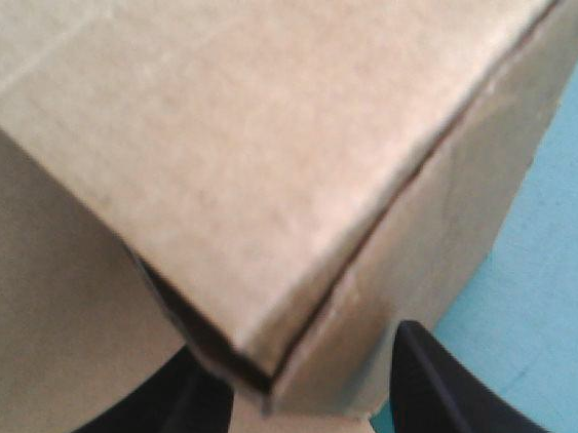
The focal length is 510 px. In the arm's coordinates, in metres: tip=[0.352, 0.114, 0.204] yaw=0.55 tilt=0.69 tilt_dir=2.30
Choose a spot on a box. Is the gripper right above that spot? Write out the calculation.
Box: pixel (310, 164)
Going straight down, the gripper lands at: (313, 355)
Offset right in the image ≈ 0.007 m
Offset up in the image ≈ 0.021 m
Image right, in the arm's axes = (cos(yaw), sin(yaw)) = (cos(0.55), sin(0.55)) = (0.853, 0.523)
Image up, in the arm's axes = (-sin(yaw), cos(yaw)) = (-0.523, 0.853)
Move = offset right × image right + offset up × image up = 0.007 × (0.853, 0.523) + 0.021 × (-0.523, 0.853) = (-0.005, 0.022) m
Goal = tip + move = (0.352, 0.114) + (-0.005, 0.022) = (0.347, 0.136) m
Length of the move = √((-0.005)² + 0.022²) = 0.023 m
Lined up (within 0.02 m)? 0.023 ≥ 0.02, so no
